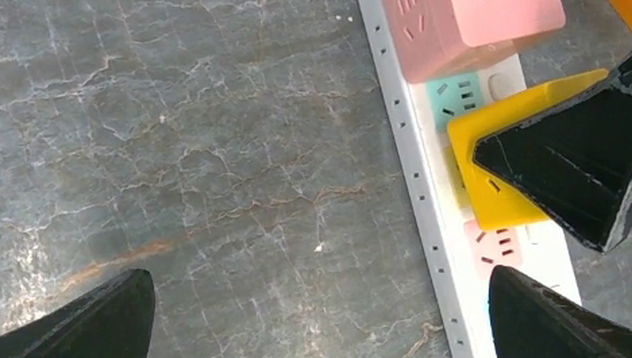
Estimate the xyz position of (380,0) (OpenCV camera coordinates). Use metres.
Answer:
(0.034, -0.095, 0.317)

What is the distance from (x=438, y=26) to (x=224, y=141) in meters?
0.122

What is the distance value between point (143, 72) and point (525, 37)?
18.7 centimetres

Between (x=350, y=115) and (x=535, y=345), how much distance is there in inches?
9.07

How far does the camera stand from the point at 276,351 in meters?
0.306

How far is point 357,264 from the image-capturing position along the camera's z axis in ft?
1.067

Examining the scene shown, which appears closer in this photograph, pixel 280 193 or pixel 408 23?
pixel 408 23

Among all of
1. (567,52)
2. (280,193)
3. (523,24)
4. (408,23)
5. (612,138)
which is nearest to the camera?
(612,138)

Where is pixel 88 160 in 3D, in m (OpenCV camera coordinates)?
(-0.111, -0.009, 0.288)

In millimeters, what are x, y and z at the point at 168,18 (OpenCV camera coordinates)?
(-77, -83, 308)

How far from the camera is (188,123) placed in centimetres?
30.5

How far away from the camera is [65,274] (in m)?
0.279

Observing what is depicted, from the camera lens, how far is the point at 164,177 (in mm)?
298

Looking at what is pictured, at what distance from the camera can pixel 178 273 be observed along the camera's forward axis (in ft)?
0.968

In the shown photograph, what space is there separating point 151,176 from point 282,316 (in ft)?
0.328

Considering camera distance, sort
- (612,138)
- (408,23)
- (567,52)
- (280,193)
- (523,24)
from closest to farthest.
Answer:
(612,138)
(523,24)
(408,23)
(280,193)
(567,52)

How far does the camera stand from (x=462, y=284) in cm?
31.1

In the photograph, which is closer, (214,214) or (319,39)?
(214,214)

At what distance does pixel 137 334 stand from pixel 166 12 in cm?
21.4

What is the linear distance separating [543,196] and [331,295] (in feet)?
0.419

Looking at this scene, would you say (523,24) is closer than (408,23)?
Yes

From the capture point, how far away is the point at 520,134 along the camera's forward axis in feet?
0.820

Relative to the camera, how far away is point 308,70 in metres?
0.329
